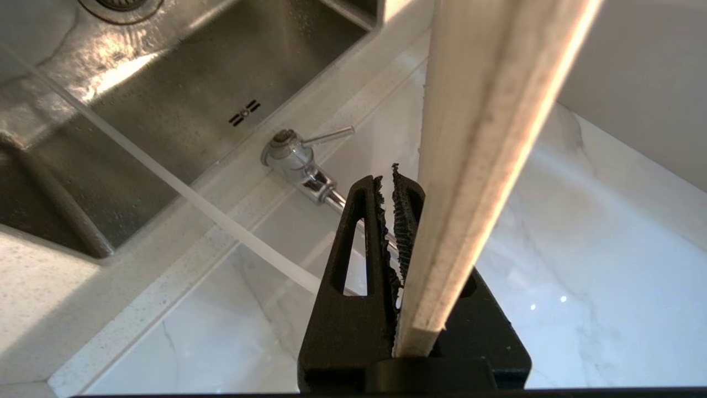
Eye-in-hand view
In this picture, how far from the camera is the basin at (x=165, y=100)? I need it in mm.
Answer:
Its depth is about 513 millimeters.
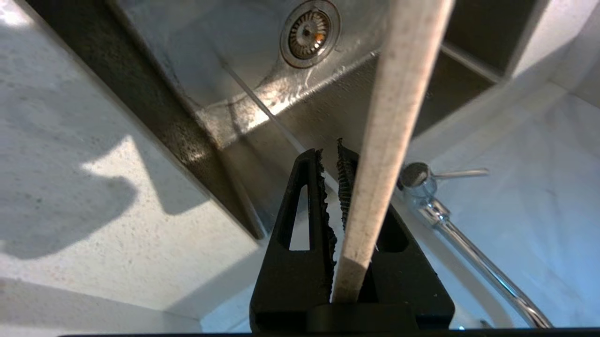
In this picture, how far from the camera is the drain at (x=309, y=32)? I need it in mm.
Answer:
Its depth is about 509 millimeters.
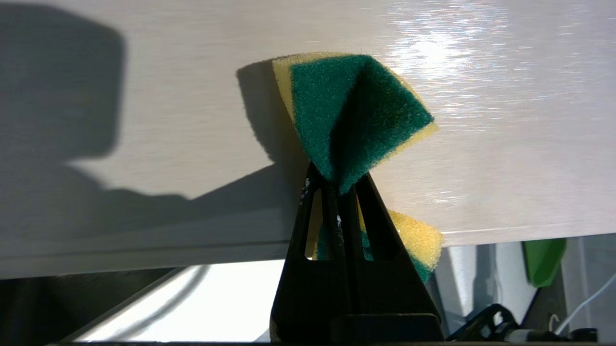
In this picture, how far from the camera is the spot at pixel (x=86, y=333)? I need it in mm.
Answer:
Its depth is about 183 millimeters.
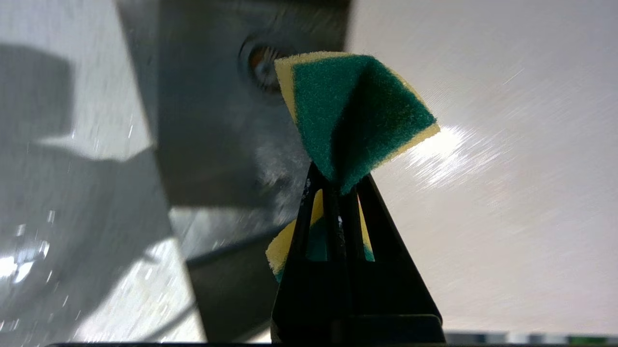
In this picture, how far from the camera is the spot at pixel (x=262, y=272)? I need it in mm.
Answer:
Its depth is about 247 millimeters.
